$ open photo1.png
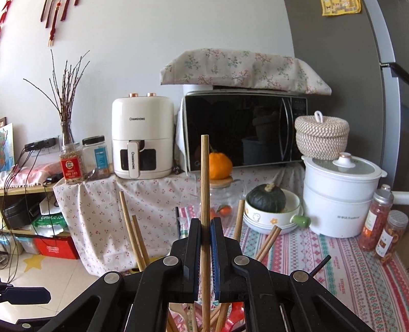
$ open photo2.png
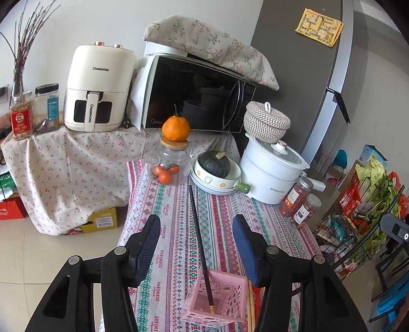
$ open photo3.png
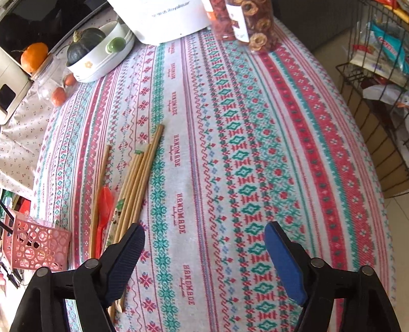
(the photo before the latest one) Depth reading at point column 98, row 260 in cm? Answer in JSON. {"estimate_cm": 6.3}
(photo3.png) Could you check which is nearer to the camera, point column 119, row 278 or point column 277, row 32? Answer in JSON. {"estimate": "point column 119, row 278"}
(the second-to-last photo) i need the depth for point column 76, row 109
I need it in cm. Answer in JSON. {"estimate_cm": 38.7}
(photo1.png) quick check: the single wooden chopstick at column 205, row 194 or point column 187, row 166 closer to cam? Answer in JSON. {"estimate": "single wooden chopstick at column 205, row 194"}
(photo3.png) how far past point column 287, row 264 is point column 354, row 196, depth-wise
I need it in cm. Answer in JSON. {"estimate_cm": 5.2}
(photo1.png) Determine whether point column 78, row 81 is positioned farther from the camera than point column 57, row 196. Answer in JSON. {"estimate": true}
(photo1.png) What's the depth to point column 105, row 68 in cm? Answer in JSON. {"estimate_cm": 71.5}
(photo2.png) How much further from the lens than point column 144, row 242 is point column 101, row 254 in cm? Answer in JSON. {"estimate_cm": 41.6}
